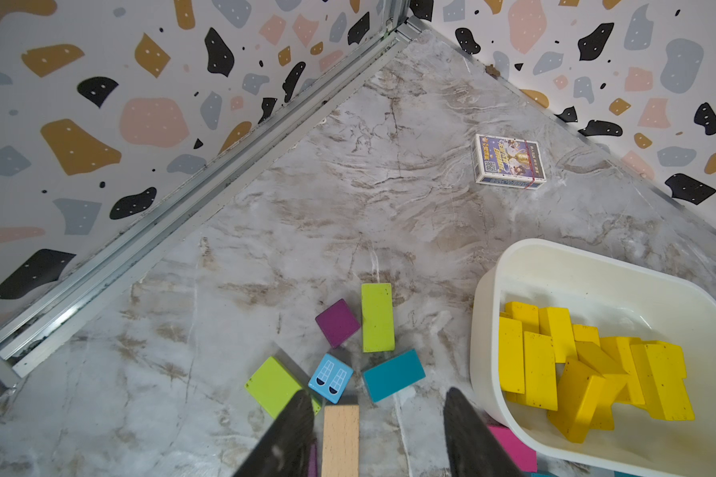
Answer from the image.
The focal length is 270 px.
Right or left: which way to slide the gripper toward the teal block @ <401, 371>?
Options: left | right
right

How far forward of the tool tip is the teal block @ <401, 371>, along the tool axis?
Options: 1.9 in | 3.9 in
3.9 in

Looking at the gripper, is the white tub @ <620, 297> off to its left or its right?
Options: right | left
right

depth from camera for the white tub @ <620, 297>
Options: 11.6 in | 21.5 in
11.6 in

